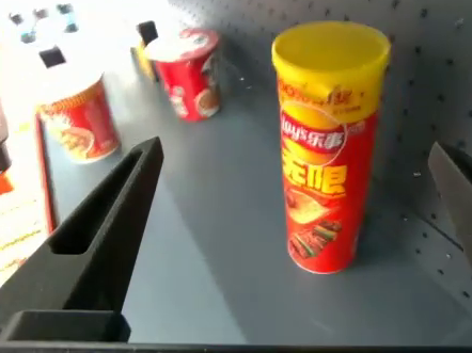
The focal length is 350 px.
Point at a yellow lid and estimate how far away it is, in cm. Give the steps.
Location: (331, 47)
Edges: (272, 44), (388, 51)
Apparent size = sqrt((388 - 272)^2 + (51 - 44)^2) = 116 px
Physical size ≈ 6.8 cm
Depth = focal length * physical size / apparent size = 350 * 6.8 / 116 = 20.5 cm
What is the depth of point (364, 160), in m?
0.243
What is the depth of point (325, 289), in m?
0.320
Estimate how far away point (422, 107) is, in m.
0.251
